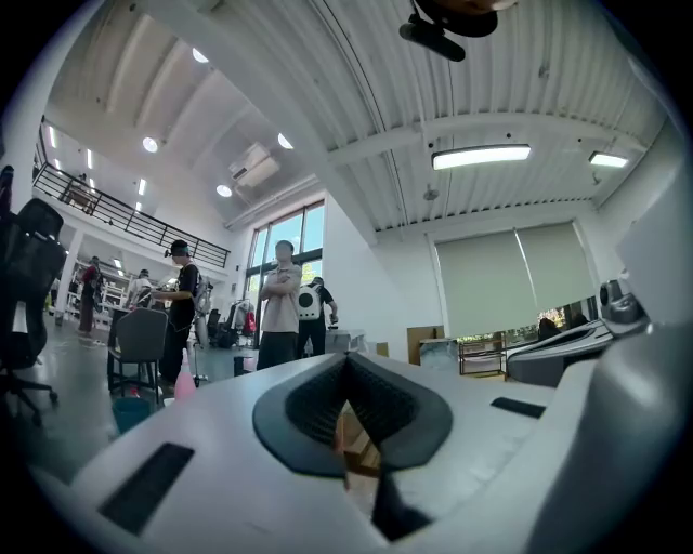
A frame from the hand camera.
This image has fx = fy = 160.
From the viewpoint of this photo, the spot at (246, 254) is 223.4 in away.
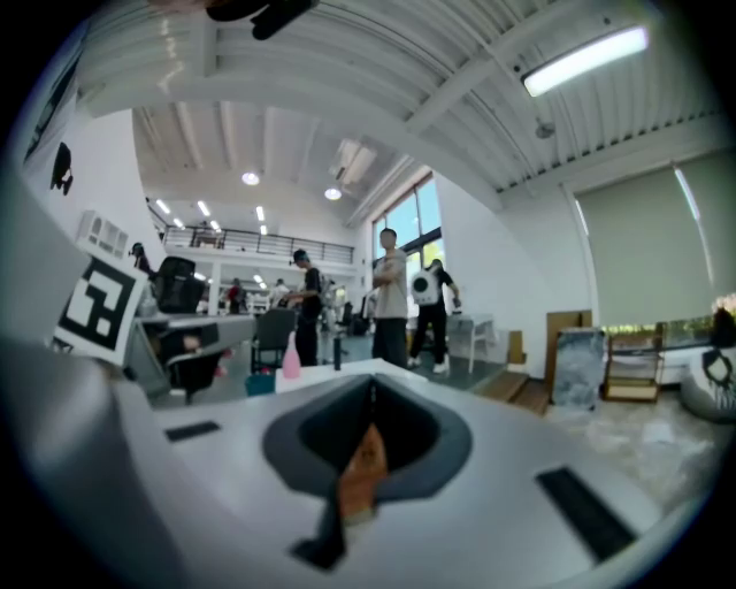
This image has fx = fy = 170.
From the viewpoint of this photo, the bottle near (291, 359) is 28.1 in away.
